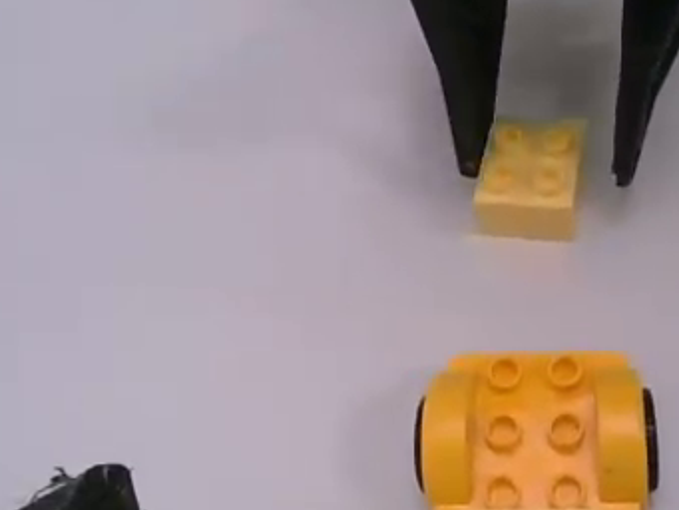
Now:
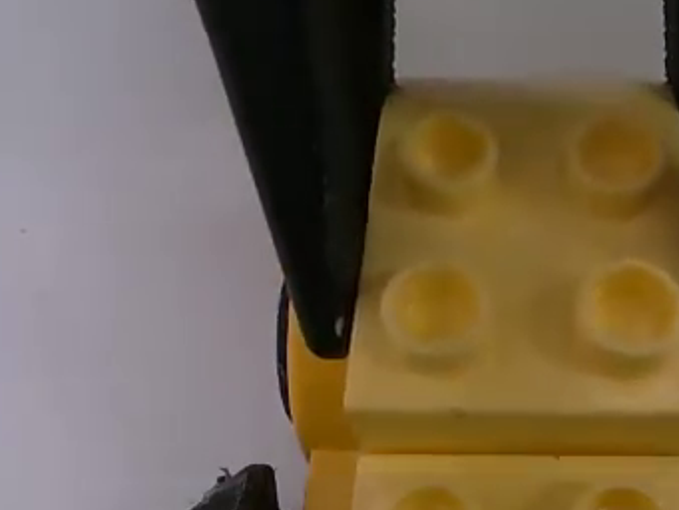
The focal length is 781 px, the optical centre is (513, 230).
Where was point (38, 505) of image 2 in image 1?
out of view
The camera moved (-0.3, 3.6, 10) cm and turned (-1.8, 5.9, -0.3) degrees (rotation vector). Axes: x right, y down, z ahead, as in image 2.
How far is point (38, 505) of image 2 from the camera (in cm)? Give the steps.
Match in image 1: out of view, so can't triangulate
Depth ≈ 11.0 cm
